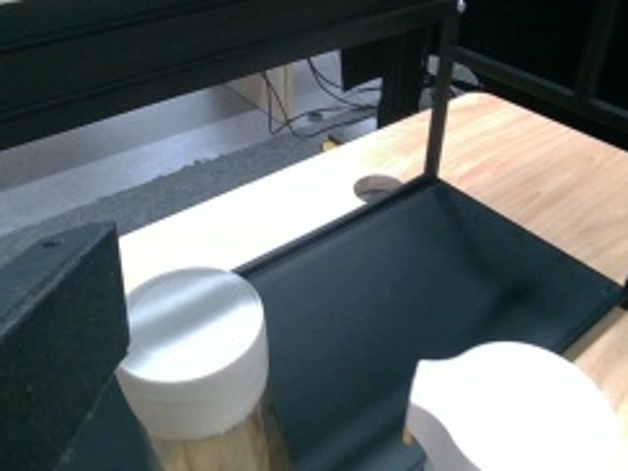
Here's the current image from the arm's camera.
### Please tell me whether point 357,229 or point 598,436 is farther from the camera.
point 357,229

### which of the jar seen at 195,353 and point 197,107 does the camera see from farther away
point 197,107

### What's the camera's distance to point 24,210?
164.2 cm

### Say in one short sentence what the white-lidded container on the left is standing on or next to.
It is next to the flat black panel of the rack.

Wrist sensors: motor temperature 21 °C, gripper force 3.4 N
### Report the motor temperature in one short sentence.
The motor temperature is 21 °C.

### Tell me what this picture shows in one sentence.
The picture shows two white-topped items by a black rack on a table, with cables and a grey floor in the background.

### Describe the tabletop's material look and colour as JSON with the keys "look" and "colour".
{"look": "wood grain", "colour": "light brown"}

